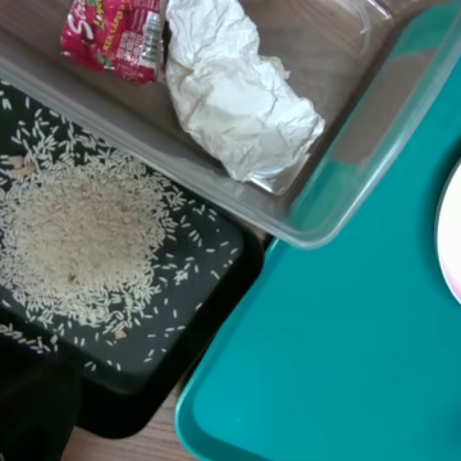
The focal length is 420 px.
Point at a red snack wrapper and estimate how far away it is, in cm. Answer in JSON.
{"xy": [112, 33], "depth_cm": 25.7}
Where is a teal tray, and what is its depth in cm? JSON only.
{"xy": [350, 351], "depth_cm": 35.9}
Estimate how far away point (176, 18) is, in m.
0.234
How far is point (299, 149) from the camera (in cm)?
27.3
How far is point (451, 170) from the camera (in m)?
0.335
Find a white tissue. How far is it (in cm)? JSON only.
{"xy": [256, 126], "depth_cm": 25.8}
